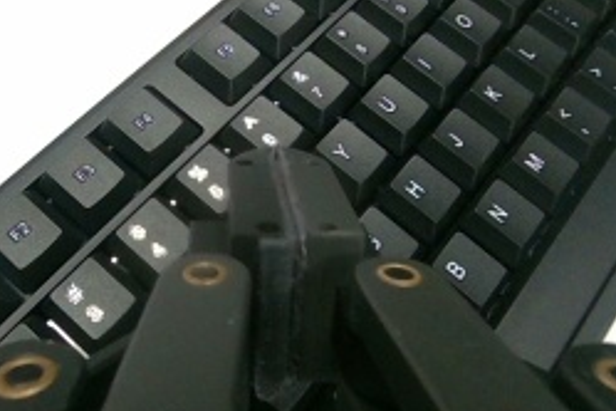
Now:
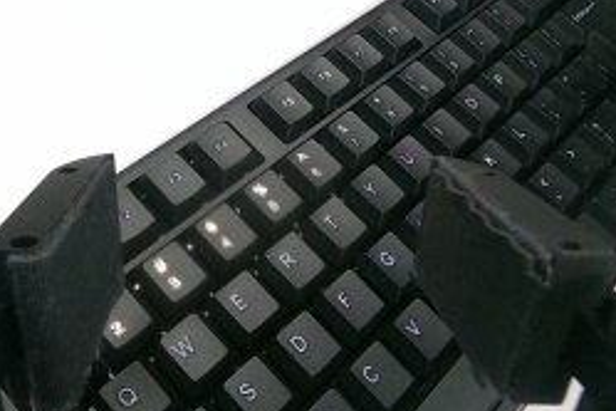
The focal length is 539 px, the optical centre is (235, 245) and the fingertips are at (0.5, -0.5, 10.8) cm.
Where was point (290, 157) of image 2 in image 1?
[235, 123]
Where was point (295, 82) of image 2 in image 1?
[234, 23]
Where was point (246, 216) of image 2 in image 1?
[183, 209]
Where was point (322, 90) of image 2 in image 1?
[270, 28]
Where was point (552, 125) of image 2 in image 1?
[570, 37]
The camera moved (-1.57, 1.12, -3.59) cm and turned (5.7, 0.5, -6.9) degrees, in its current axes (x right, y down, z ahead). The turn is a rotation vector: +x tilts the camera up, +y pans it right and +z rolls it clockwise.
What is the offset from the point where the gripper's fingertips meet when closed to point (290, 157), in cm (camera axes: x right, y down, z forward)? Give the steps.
Same point in image 1: (235, 123)
Lens distortion: small
With the camera's turn undone = (235, 123) rotated by (-5.7, -0.5, 6.9) degrees = (242, 179)
Parallax in x = 242 − 290 = -48 px
Pixels from centre = 242 − 235 = 7 px
Depth = (focal length × move right − pixels from centre × move ahead) ÷ parallax = (539 × (-1.57) − 7 × (-3.59)) ÷ (-48) = (-846.23 − (-25.13)) ÷ (-48) = -821.1 ÷ (-48) = 17.1 cm
Right of the camera = (x − centre x) × depth ÷ focal length = (290 − 235) × 17.1 ÷ 539 = 1.7 cm
Down from the camera = (y − centre y) × depth ÷ focal length = (157 − 245) × 17.1 ÷ 539 = -2.8 cm
From the fingertips = (right, down, depth) − fingertips = (1.7, -2.8, 17.1) − (0.5, -0.5, 10.8) = (1.2, -2.3, 6.3) cm
Between the fingers? no
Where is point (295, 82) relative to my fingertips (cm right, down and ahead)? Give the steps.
Same point in image 1: (234, 23)
Lens distortion: small
With the camera's turn undone = (234, 23) rotated by (-5.7, -0.5, 6.9) degrees = (252, 84)
Parallax in x = 252 − 295 = -43 px
Pixels from centre = 252 − 235 = 17 px
Depth = (focal length × move right − pixels from centre × move ahead) ÷ parallax = (539 × (-1.57) − 17 × (-3.59)) ÷ (-43) = (-846.23 − (-61.03)) ÷ (-43) = -785.2 ÷ (-43) = 18.3 cm
Right of the camera = (x − centre x) × depth ÷ focal length = (295 − 235) × 18.3 ÷ 539 = 2.0 cm
Down from the camera = (y − centre y) × depth ÷ focal length = (82 − 245) × 18.3 ÷ 539 = -5.5 cm
From the fingertips = (right, down, depth) − fingertips = (2.0, -5.5, 18.3) − (0.5, -0.5, 10.8) = (1.5, -5.0, 7.5) cm
Between the fingers? no
